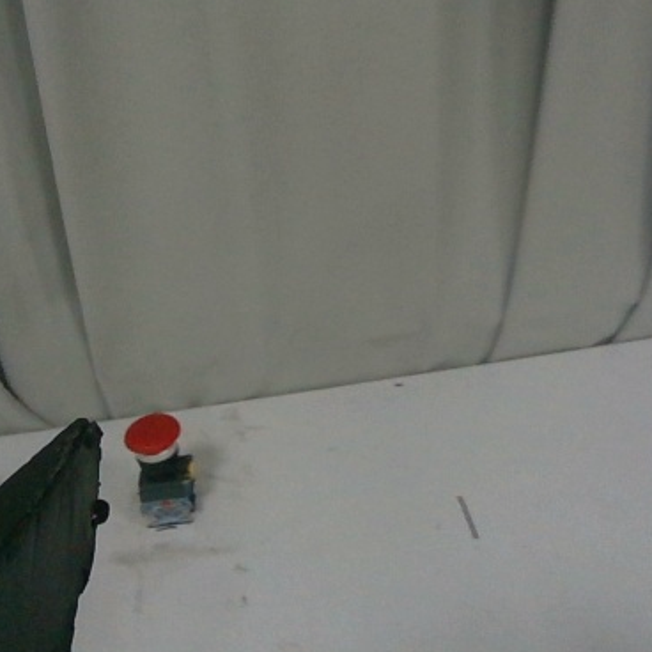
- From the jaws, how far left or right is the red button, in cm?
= 10.9 left
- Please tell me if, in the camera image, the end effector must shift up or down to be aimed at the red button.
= down
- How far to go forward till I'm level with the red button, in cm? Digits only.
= 27.6
